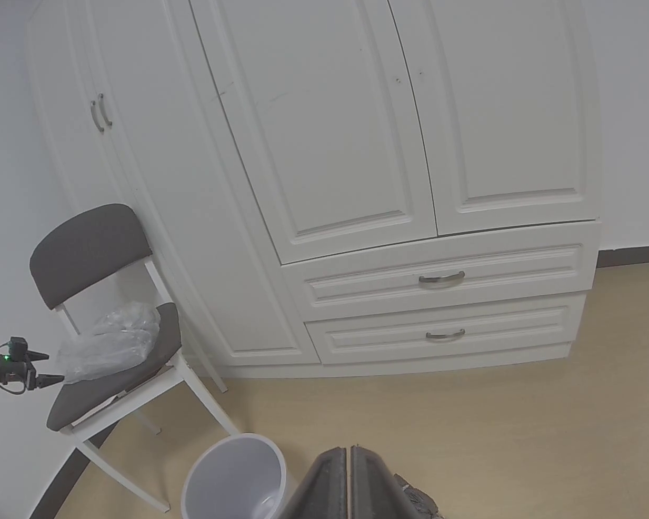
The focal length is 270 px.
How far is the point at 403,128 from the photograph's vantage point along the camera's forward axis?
52.4 cm

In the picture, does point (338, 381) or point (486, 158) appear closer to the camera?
point (486, 158)

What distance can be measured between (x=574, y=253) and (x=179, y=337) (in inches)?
36.79

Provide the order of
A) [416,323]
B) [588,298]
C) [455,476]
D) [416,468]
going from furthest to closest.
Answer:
[588,298] → [416,323] → [416,468] → [455,476]

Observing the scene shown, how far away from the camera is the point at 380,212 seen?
1.994 feet

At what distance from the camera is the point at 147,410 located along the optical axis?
99.2cm

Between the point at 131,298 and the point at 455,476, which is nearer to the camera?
the point at 455,476

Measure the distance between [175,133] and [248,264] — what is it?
0.40 metres

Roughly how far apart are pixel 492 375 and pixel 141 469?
1.25 meters

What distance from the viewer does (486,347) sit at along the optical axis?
2.206ft

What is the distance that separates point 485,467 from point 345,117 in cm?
83.1

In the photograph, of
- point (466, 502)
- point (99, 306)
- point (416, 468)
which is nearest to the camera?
point (466, 502)

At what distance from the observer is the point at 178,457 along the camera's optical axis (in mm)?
718

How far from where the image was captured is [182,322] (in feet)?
3.06

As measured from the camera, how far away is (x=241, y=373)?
1011 mm

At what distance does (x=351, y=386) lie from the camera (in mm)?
829

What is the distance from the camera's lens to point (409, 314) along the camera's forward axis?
2.278ft

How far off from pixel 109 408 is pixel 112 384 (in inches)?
3.00

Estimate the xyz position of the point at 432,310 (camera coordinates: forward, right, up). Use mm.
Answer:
(669, 282, -126)

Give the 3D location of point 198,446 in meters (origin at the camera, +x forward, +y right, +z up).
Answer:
(0.745, -0.445, -0.613)

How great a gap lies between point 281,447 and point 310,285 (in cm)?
48.9

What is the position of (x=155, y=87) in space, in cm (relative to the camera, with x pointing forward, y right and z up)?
(59.7, -43.3, 45.6)
